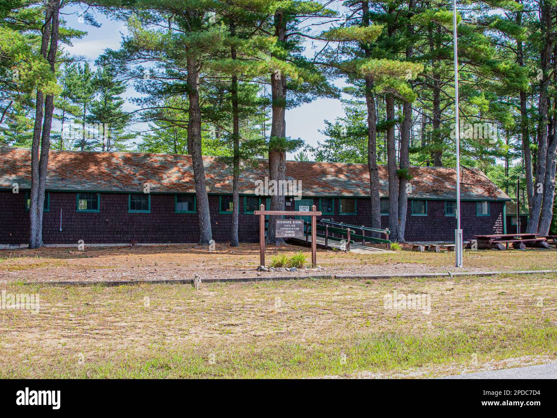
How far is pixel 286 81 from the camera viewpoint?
24250 millimetres

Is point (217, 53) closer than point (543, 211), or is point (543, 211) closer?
point (217, 53)

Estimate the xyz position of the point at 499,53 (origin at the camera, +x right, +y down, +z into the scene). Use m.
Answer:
(13.91, -9.82, 31.02)

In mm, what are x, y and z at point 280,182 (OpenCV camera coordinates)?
(104, -1290, 23625)

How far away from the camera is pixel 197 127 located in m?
23.0

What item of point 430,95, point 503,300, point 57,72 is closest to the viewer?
point 503,300

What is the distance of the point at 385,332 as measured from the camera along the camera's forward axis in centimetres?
702

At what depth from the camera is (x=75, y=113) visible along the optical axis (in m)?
34.4

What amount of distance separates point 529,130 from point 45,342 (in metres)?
28.2

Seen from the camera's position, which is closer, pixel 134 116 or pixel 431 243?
pixel 134 116

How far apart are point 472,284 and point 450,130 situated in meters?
17.2

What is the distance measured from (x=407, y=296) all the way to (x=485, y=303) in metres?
1.41

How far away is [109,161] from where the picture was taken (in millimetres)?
26308

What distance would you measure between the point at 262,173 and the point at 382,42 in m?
9.45

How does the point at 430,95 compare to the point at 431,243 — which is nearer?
the point at 431,243

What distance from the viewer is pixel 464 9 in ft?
94.1

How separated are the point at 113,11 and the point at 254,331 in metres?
19.3

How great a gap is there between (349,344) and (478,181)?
2887cm

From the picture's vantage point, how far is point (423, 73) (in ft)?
84.2

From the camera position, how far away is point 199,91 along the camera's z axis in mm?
27248

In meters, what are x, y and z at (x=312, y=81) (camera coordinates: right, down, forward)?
(1.49, -5.55, 21.45)

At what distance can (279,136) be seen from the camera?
23.5m

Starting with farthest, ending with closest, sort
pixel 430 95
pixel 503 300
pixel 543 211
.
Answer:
pixel 430 95 → pixel 543 211 → pixel 503 300
